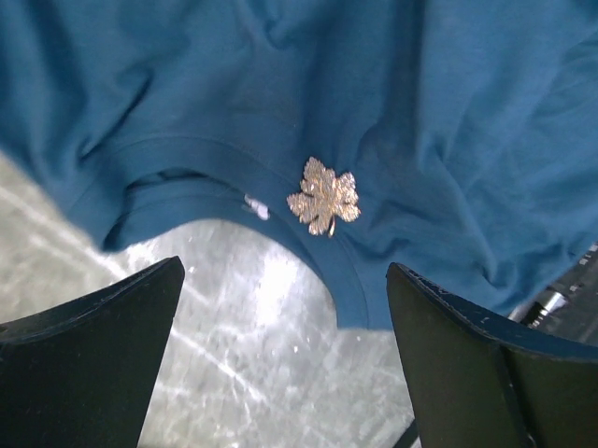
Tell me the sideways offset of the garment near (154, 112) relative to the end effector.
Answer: Left: 6.7 centimetres
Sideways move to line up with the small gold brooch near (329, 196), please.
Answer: Right: 2.3 centimetres
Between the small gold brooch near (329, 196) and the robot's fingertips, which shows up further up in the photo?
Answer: The small gold brooch near (329, 196)
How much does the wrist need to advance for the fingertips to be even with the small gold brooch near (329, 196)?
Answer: 6.4 centimetres
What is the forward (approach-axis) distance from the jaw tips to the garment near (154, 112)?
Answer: 7.8 centimetres
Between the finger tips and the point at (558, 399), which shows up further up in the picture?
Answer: The finger tips
